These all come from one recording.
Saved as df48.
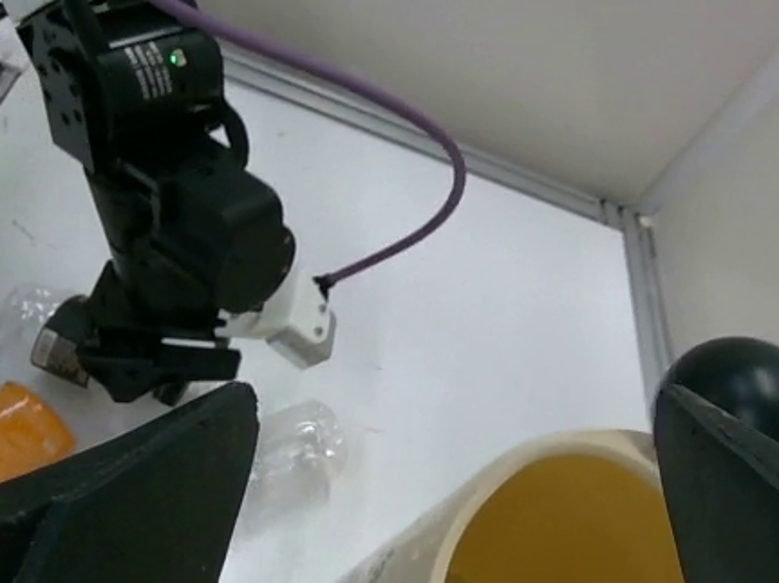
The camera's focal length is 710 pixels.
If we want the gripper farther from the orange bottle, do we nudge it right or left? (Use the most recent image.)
right
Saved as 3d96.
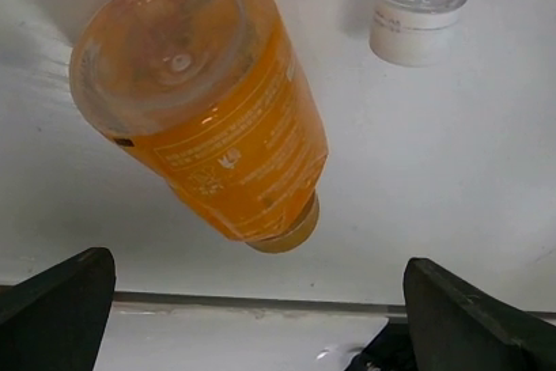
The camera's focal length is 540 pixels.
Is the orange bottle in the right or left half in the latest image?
left
